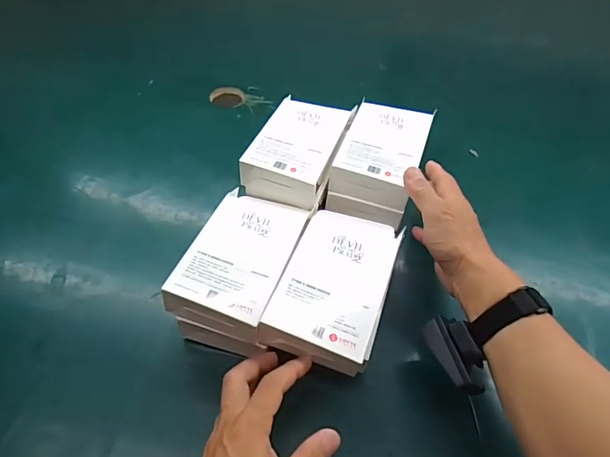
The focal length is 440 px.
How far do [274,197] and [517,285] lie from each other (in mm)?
277

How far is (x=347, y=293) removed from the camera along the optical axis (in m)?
0.409

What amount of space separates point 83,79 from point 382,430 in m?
0.675

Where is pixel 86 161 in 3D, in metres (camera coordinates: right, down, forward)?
(-0.309, -0.095, 0.621)

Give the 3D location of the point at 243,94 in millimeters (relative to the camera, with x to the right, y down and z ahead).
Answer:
(-104, -226, 742)

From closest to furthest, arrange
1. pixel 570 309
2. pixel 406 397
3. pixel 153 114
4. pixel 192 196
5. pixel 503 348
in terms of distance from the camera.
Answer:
pixel 503 348 < pixel 406 397 < pixel 570 309 < pixel 192 196 < pixel 153 114

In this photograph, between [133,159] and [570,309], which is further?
[133,159]

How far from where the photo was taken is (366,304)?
1.322ft

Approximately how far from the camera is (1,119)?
88.7 centimetres

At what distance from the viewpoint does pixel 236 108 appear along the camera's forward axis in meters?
0.717

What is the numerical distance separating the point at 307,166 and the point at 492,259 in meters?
0.226

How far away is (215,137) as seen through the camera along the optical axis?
0.674 meters

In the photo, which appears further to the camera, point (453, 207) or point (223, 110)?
point (223, 110)

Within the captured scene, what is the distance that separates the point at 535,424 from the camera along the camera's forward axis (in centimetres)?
32.3

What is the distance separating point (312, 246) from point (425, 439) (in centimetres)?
21.0

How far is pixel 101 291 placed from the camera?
0.510 metres

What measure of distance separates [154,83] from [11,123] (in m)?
0.374

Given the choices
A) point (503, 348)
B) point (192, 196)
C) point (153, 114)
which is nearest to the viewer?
point (503, 348)

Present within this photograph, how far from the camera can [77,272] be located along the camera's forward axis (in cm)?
52.1

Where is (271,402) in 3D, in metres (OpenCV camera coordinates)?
(-0.028, 0.141, 0.360)

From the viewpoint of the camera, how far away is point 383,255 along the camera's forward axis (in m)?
0.437

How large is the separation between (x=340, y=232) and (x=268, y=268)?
8.5cm

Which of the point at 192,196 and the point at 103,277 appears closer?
the point at 103,277
